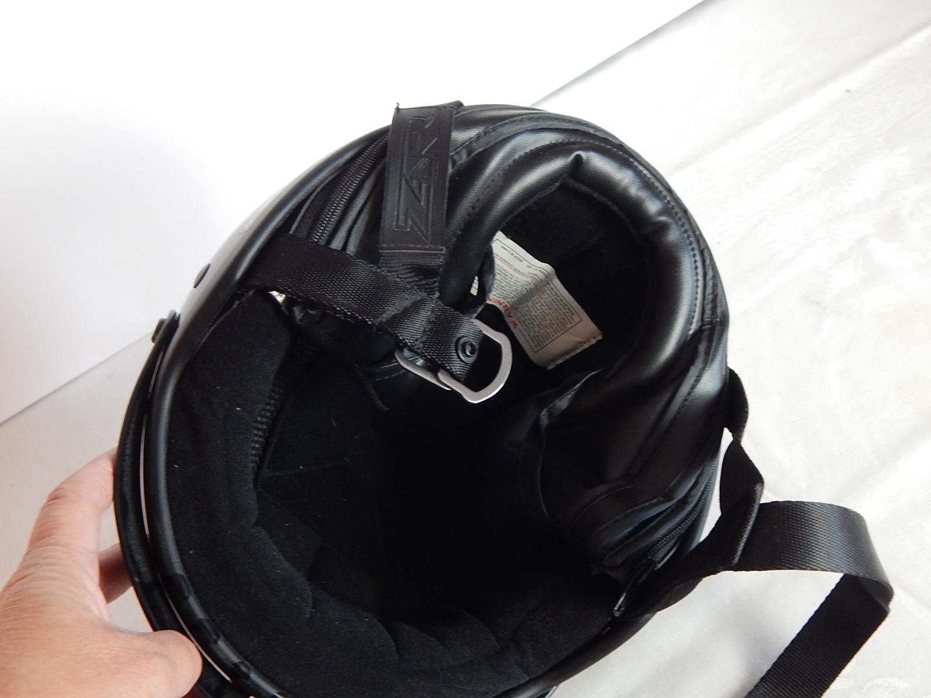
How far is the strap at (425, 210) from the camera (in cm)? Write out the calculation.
Edge pixels: (426, 106), (408, 282)
Real span ≈ 7.0 cm
Apparent span = sqrt((426 - 408)^2 + (282 - 106)^2) = 177 px
Focal length ≈ 1020 px
Depth = focal length * real span / apparent span = 1020 * 7.0 / 177 = 40.3 cm
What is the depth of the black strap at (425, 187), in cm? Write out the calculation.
Edge pixels: (429, 106), (409, 283)
Real span ≈ 7.0 cm
Apparent span = sqrt((429 - 409)^2 + (283 - 106)^2) = 178 px
Depth = focal length * real span / apparent span = 1020 * 7.0 / 178 = 40.1 cm
